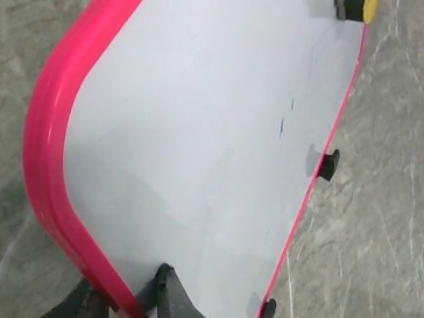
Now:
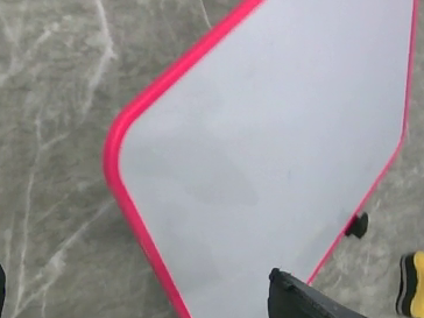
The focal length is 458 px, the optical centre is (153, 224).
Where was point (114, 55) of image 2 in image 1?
out of view
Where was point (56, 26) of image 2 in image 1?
out of view
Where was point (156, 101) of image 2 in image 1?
moved
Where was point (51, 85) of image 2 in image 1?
out of view
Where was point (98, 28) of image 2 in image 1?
out of view
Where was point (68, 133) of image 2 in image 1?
out of view
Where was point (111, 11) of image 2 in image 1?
out of view
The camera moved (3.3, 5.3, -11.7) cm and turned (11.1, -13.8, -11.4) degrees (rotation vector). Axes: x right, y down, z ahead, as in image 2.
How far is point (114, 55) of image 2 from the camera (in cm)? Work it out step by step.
Same point in image 1: out of view, so can't triangulate
Depth by eye ≈ 41.1 cm
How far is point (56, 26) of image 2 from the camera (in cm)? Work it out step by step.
Same point in image 1: out of view, so can't triangulate
Depth by eye ≈ 39.5 cm
